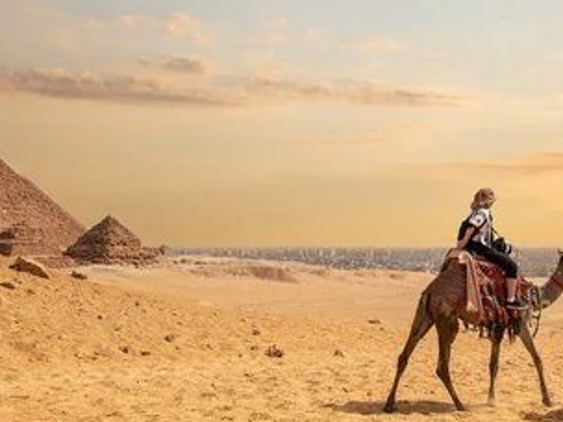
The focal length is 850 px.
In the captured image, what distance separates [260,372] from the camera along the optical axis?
12.4 m

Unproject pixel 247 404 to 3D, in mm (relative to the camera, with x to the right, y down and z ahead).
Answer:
(-374, 2156, 9562)

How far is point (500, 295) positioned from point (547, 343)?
11.1 meters

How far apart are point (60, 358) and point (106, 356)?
0.78m

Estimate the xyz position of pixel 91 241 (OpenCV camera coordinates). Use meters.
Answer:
(-10.32, 1.67, 47.48)

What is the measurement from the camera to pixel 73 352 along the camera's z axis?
13.9 metres

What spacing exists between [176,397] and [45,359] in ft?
13.3

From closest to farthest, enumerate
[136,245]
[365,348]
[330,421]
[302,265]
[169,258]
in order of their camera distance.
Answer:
[330,421] → [365,348] → [136,245] → [169,258] → [302,265]

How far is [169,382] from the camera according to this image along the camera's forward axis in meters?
11.3

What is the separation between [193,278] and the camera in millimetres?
48827

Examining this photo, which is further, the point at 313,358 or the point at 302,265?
the point at 302,265

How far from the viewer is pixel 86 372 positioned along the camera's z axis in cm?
1235

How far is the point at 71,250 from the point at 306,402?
3881 cm

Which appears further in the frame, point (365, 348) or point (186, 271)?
point (186, 271)

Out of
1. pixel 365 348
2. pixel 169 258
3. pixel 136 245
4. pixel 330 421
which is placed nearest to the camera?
pixel 330 421

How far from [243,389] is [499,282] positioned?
3.45 m

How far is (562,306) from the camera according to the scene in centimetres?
4255

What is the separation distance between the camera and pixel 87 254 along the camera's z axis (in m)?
46.9

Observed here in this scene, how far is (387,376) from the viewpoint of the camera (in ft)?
40.4

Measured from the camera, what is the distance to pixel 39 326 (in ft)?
49.7

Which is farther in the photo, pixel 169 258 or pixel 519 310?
pixel 169 258

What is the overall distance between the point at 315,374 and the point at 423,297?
3201mm

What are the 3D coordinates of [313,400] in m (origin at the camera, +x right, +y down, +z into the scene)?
(0.38, 2.22, 9.99)
